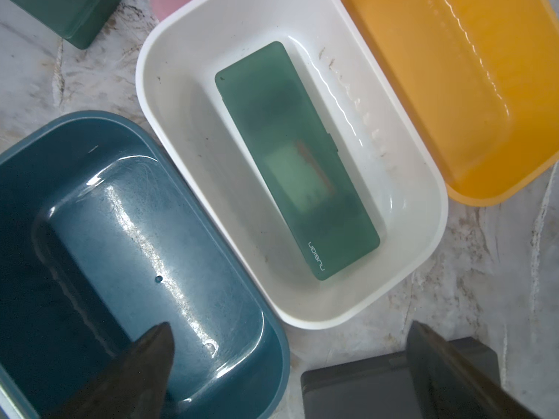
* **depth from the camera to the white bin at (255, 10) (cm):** 21
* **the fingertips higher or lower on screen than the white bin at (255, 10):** lower
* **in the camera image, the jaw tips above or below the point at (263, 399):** above
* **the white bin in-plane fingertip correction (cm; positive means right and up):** -3, +12
